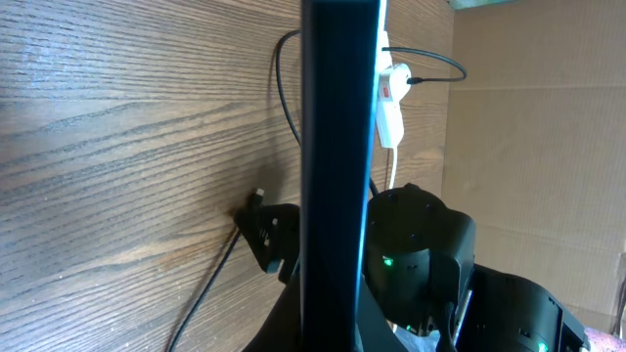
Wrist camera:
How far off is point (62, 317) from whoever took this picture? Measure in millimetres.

231 millimetres

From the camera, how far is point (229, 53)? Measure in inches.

12.4 inches

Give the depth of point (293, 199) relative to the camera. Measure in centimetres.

42.2 centimetres

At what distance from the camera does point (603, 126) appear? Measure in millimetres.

726 millimetres

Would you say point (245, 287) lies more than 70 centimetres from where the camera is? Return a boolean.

False

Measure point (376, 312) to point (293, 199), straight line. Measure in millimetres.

354 millimetres

